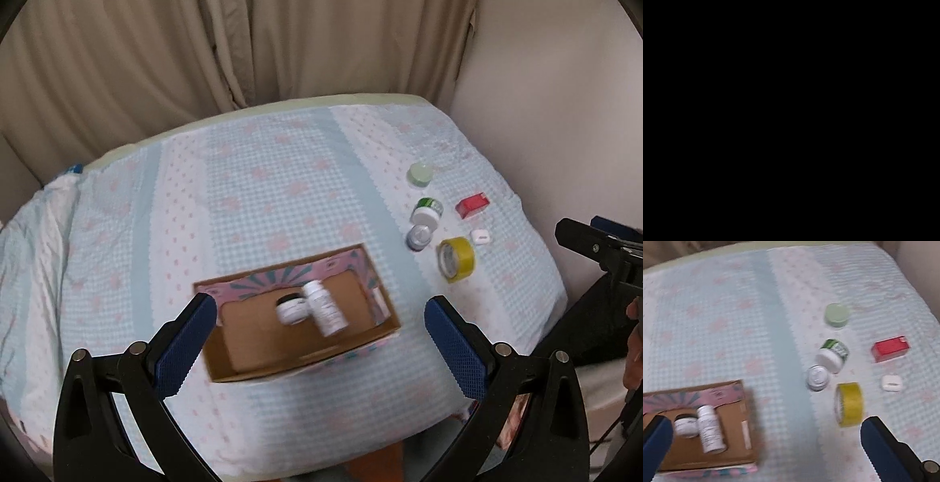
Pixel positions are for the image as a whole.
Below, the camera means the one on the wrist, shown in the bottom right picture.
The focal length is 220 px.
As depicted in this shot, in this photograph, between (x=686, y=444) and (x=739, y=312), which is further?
(x=739, y=312)

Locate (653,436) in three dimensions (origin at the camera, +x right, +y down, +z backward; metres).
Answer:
(-0.063, 0.036, -0.085)

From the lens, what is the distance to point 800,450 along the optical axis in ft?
1.52

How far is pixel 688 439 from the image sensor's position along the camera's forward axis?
461 millimetres

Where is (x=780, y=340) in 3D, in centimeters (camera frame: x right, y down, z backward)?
(-3.0, -5.6, -60.1)

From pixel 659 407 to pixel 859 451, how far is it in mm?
480

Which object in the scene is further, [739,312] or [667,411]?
[739,312]

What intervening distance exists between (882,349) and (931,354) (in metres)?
0.19

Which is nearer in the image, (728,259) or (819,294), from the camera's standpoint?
(819,294)

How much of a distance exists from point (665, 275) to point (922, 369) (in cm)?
94.9

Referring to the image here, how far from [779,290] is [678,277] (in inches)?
15.55

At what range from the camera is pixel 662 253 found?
0.80 metres

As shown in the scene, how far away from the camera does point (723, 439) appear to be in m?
0.47

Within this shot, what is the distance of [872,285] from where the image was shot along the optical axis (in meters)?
0.71

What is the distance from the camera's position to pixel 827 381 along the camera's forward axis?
0.52 meters

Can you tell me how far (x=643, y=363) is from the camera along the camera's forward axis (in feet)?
1.82

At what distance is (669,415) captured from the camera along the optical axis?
0.48 metres
